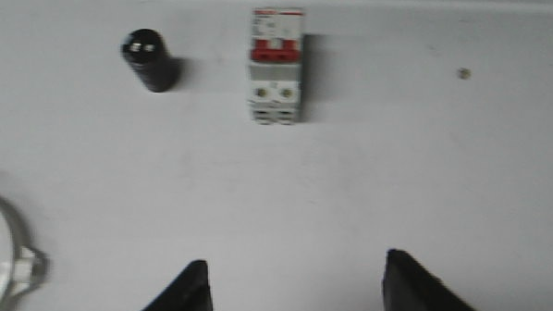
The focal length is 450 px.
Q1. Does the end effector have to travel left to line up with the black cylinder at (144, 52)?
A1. Yes

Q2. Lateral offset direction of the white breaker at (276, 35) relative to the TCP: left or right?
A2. Left

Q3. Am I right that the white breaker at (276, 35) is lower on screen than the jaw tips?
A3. No

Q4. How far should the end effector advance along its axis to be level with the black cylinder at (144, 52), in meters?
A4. Roughly 0.231 meters

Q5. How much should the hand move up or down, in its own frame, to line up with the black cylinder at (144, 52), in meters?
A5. 0.033 meters up

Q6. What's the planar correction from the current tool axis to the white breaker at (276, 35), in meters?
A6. 0.016 meters left, 0.046 meters up

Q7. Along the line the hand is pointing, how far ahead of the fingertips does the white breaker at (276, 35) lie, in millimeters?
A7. Roughly 212 millimeters

